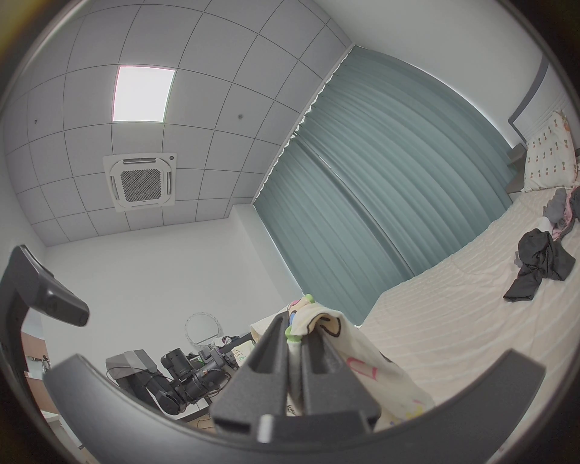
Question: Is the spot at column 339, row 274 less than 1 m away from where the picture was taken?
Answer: no

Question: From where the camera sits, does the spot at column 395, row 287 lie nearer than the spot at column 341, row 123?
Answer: yes

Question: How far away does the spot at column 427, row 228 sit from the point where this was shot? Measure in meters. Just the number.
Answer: 1.24

